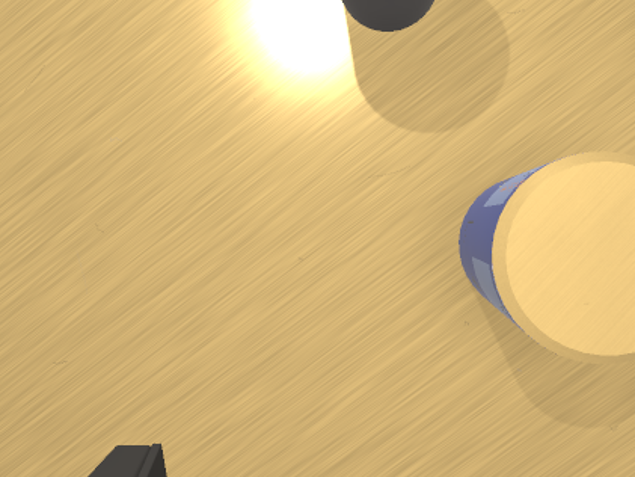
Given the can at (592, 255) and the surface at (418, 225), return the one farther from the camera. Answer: The surface at (418, 225).
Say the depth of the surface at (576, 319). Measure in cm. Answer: 17.9 cm.
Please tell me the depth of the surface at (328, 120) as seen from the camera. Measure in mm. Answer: 300 mm.
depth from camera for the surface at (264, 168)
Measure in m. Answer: 0.306 m.
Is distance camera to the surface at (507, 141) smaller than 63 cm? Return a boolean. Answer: True
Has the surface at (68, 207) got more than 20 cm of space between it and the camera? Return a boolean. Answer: True
